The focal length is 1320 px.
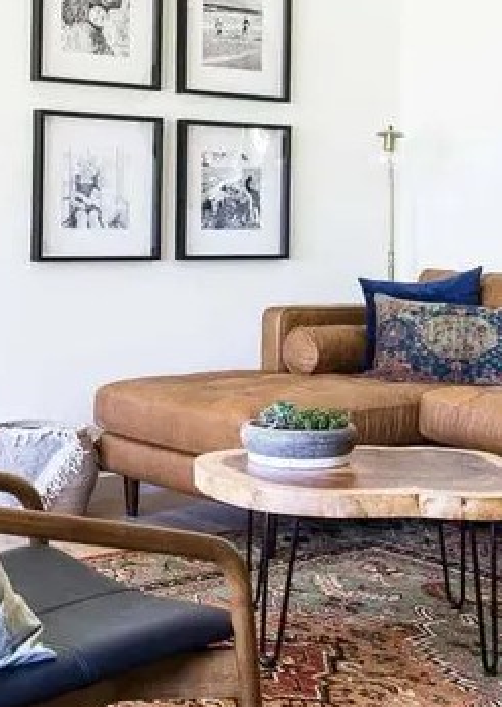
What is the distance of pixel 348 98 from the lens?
579cm

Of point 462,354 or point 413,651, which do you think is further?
point 462,354

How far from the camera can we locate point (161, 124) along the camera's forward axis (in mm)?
5161

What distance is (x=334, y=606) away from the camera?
3653 mm

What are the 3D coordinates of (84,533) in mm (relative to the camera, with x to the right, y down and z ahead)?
(-239, 255, 1917)

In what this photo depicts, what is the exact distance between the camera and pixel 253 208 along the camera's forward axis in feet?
18.1

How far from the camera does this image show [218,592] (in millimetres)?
3751

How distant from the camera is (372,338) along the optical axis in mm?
4954

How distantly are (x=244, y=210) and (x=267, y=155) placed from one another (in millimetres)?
257

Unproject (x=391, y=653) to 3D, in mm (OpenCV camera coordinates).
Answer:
(334, 714, 3291)

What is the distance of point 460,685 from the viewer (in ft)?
10.1

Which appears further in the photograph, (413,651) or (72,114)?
(72,114)

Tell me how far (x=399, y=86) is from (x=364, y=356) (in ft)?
5.31

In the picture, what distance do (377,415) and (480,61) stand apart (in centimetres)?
211

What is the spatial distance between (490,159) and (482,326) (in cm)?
121

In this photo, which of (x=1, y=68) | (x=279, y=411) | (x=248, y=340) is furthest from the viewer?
(x=248, y=340)

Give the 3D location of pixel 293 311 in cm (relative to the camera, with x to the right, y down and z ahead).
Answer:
(16, -16, 503)

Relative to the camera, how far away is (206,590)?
148 inches

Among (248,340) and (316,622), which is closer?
(316,622)

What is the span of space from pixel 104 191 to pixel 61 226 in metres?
0.23

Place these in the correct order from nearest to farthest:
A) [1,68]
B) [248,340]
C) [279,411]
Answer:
[279,411] → [1,68] → [248,340]

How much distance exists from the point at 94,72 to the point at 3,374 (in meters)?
1.20

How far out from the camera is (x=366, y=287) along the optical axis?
5.02 metres
